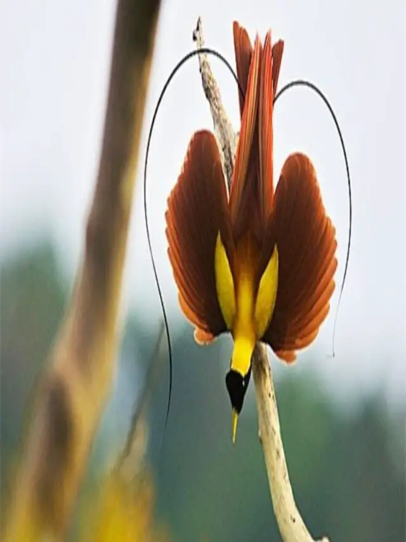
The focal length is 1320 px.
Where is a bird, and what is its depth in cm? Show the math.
Pixel: (250, 234)
Edges: (235, 440), (238, 24)
Span in pixels = √((238 − 235)² + (440 − 24)²) = 416 px
Physical span ≈ 31.0 cm
Distance = focal length × physical span ÷ span in pixels = 1320 × 31.0 ÷ 416 = 98.4 cm
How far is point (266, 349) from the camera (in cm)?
98.4
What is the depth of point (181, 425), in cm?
96.9
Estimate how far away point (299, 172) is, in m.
0.994
